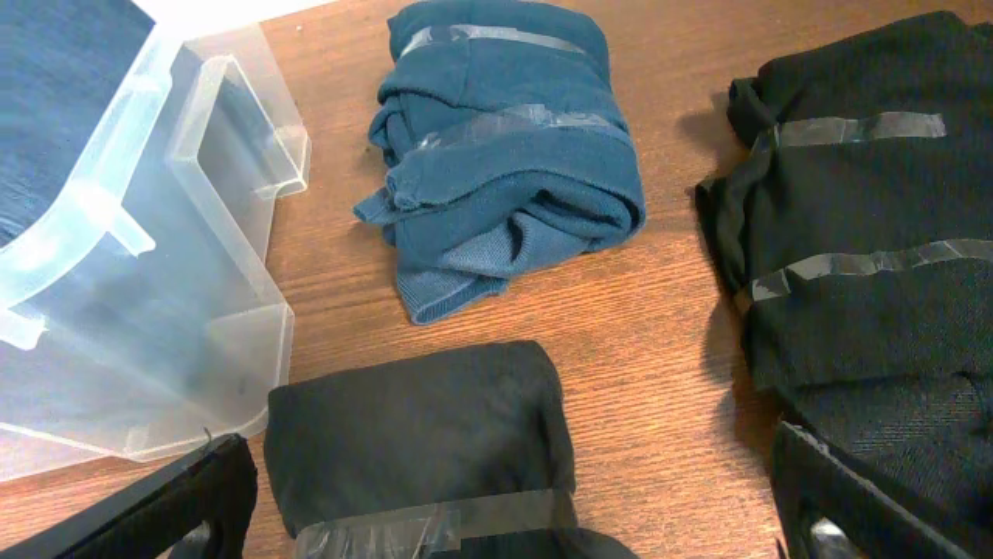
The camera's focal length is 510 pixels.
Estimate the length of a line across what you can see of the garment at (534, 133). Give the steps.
True span ≈ 12.5 cm
Edges: (390, 171), (618, 111)
Span in pixels = √((618 - 390)² + (171 - 111)²) = 236 px
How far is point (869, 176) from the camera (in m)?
0.215
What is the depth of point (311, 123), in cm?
38.8
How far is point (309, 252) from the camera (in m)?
0.301
